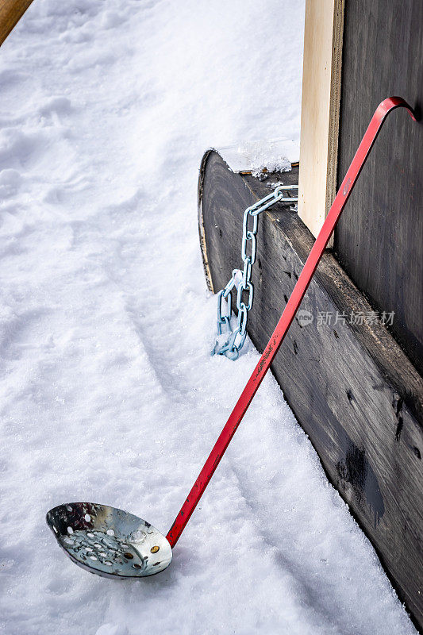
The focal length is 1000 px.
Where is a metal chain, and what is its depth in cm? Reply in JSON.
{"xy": [244, 277], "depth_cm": 120.2}
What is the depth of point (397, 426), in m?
0.868
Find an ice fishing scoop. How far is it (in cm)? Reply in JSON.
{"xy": [138, 537], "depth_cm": 95.1}
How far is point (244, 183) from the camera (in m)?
1.212
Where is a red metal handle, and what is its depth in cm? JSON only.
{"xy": [284, 316], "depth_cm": 95.1}
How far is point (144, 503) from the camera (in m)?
1.011
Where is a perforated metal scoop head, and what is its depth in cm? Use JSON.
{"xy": [109, 540], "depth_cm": 94.8}
